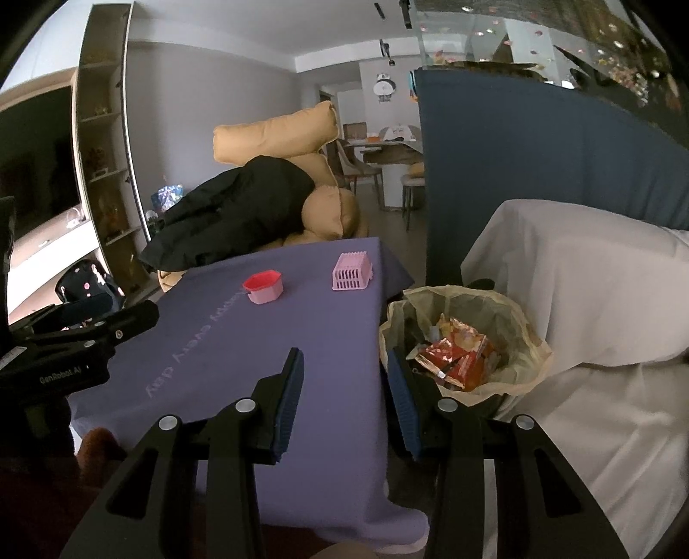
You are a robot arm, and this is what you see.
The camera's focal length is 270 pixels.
Of the pair the surface at (147, 186) and the surface at (249, 234), the one farther out is the surface at (147, 186).
The surface at (508, 388) is at a depth of 0.225 m.
Measured in 3D, the distance from the surface at (508, 388) to the surface at (298, 155) is 1.239 m.
Seen from the camera, the surface at (298, 155) lies at a depth of 1.142 m.
The camera is separated from the surface at (572, 336) by 0.250 m.
